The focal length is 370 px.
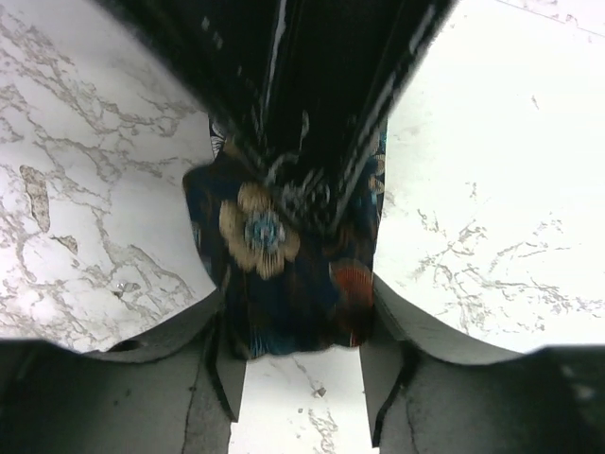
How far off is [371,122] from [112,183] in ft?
0.37

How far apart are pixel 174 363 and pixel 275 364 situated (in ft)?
0.38

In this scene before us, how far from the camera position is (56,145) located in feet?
0.46

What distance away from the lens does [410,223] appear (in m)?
0.15

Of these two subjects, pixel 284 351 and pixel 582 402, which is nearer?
pixel 582 402

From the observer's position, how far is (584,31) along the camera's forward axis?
0.13 metres

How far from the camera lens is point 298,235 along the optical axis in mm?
104

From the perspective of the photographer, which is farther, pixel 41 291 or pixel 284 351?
pixel 41 291

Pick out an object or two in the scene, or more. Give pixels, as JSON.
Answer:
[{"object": "tie", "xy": [274, 255]}]

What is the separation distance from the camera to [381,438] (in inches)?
3.97

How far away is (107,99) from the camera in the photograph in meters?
0.14

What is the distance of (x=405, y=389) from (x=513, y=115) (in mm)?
112

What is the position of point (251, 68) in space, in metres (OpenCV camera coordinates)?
(-0.011, -0.032, 0.073)

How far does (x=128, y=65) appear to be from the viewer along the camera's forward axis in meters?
0.13

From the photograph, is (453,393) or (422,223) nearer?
(453,393)

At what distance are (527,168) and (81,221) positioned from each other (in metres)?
0.18

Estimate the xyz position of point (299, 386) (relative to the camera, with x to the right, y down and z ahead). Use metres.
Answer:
(-0.004, 0.075, 0.175)

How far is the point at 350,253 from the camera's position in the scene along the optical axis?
105 mm
